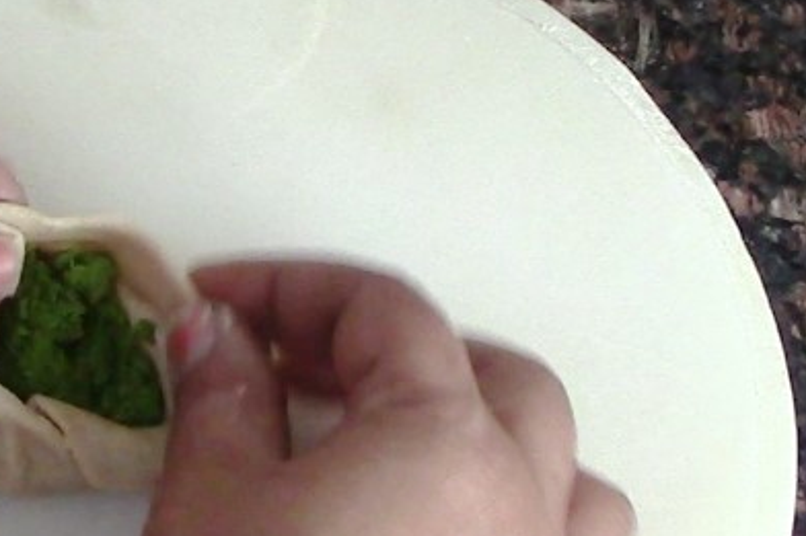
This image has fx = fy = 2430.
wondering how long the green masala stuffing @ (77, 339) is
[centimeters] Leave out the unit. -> 4.3
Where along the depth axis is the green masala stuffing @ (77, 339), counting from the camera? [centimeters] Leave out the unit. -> 50.8
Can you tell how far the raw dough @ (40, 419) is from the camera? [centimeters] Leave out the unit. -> 49.0
